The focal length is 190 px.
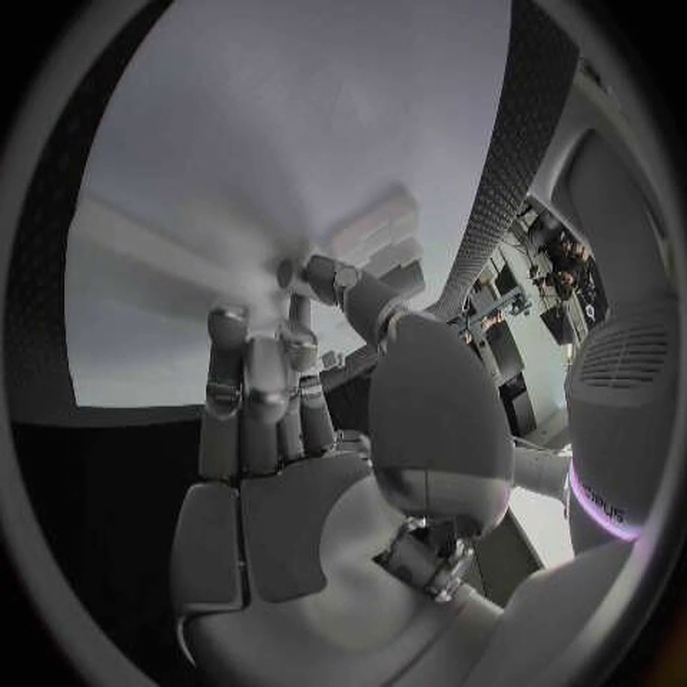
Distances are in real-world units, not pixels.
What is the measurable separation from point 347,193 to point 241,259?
0.062 meters

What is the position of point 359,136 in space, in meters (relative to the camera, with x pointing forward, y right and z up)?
(0.061, 0.009, 0.068)

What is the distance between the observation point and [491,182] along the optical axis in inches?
4.27

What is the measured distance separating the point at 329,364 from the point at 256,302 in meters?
0.152

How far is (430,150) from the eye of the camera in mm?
74

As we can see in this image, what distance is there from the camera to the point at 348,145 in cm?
6.3

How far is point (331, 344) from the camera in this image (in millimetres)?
265

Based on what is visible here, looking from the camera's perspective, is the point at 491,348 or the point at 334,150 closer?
the point at 334,150

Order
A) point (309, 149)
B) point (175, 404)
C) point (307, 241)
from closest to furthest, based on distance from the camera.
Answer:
point (309, 149) → point (307, 241) → point (175, 404)

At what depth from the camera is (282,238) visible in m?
0.093

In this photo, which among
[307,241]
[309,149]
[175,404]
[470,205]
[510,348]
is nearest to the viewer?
[309,149]

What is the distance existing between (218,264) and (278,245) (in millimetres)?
33

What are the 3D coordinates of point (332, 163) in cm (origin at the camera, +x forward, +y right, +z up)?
(6.9, -0.3, 6.1)

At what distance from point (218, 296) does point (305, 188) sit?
0.075m

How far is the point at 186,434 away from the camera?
28.6 centimetres

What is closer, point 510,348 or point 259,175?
point 259,175

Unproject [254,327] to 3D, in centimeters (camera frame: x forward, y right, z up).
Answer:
(15.1, -7.0, 1.0)

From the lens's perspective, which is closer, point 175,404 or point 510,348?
point 175,404

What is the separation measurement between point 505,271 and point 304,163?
5.105 ft

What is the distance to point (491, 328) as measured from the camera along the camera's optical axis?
108.9cm

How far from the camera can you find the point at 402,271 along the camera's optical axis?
129mm

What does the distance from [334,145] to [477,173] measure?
10.9cm

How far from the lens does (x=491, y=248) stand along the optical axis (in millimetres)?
234
